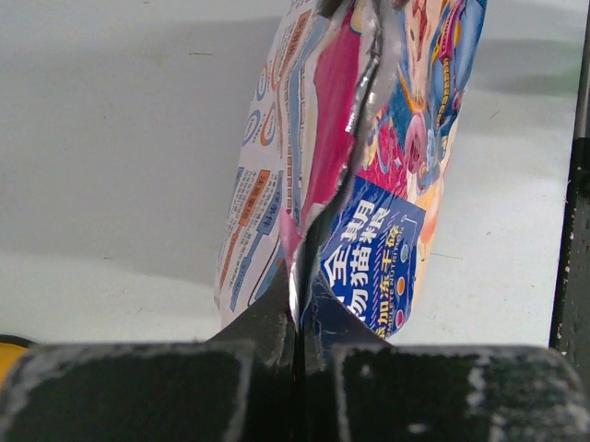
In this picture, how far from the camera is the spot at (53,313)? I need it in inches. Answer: approximately 17.3 inches
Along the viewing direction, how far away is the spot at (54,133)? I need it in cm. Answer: approximately 44.0 centimeters
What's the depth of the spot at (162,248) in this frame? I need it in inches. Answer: approximately 16.8 inches
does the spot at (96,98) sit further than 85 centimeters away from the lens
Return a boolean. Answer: false
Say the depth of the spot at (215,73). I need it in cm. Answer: approximately 42.1 centimeters
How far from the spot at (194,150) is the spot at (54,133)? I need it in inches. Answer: approximately 6.3 inches
